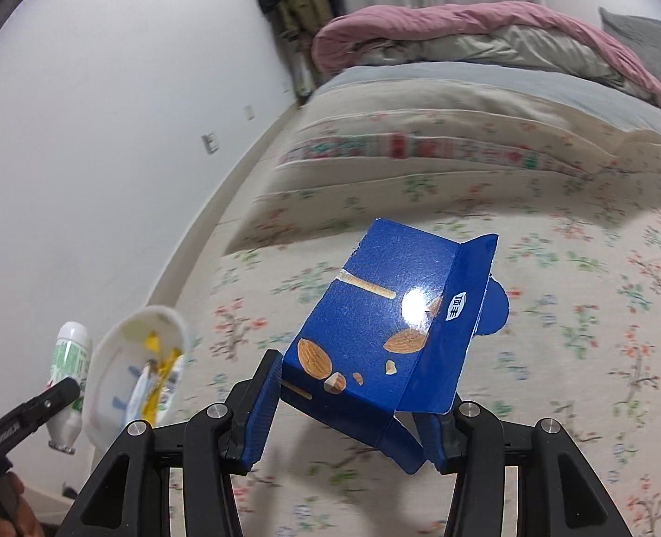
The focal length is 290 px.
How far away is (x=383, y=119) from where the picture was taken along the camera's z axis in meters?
0.23

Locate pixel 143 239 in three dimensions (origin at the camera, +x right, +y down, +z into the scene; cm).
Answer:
(-53.8, -9.1, 69.7)

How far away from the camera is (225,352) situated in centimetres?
20.9

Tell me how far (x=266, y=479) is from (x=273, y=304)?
0.453 feet

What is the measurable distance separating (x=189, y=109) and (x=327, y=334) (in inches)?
46.18

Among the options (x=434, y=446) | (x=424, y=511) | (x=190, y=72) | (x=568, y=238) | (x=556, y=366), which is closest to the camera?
(x=434, y=446)

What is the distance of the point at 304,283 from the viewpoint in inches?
9.56

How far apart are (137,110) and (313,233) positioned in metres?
0.83

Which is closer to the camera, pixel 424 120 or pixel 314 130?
pixel 424 120

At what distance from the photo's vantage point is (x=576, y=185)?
0.23 metres

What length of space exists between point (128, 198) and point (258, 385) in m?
0.81

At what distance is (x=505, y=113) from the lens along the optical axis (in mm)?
208

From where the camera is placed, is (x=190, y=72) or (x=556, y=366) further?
(x=190, y=72)

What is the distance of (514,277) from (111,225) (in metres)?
0.82

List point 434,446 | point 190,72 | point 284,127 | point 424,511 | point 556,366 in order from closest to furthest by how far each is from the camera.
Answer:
point 434,446, point 424,511, point 556,366, point 190,72, point 284,127

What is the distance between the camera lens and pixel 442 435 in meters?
0.06

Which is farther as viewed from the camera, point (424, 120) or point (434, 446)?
point (424, 120)

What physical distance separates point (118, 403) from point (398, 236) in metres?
0.40

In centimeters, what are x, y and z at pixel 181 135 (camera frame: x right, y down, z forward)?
(-54.9, -49.4, 87.0)

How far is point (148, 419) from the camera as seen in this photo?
0.809 ft

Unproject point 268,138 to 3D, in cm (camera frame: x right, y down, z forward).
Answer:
(-39.2, -81.7, 163.6)

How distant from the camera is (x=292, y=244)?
280mm

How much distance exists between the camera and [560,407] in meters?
0.12
